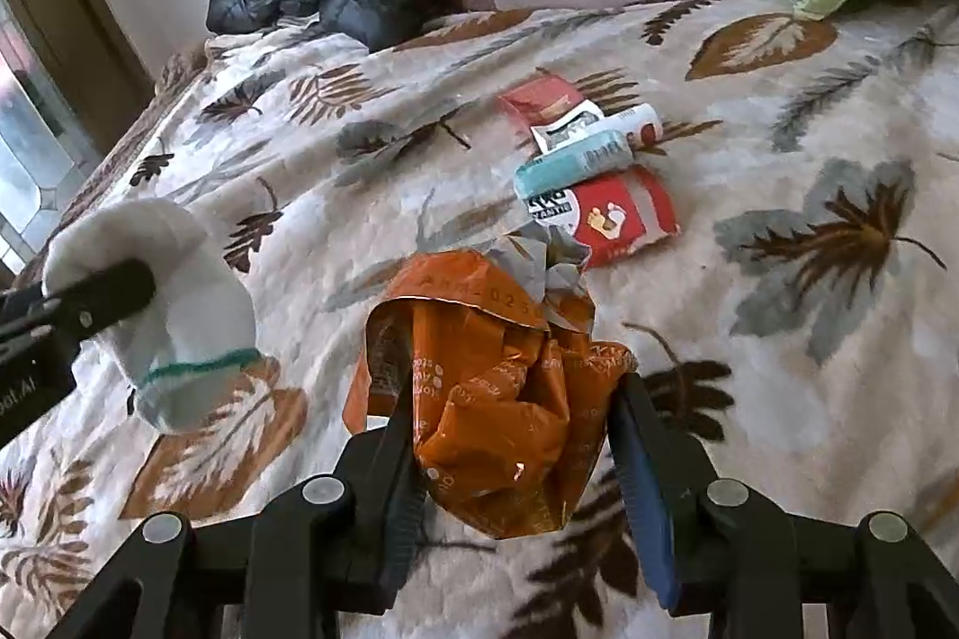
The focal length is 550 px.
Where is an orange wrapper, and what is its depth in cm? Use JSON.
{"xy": [491, 343], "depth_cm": 10.7}
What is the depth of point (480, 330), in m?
0.11
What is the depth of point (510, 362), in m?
0.10
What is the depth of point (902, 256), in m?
0.26
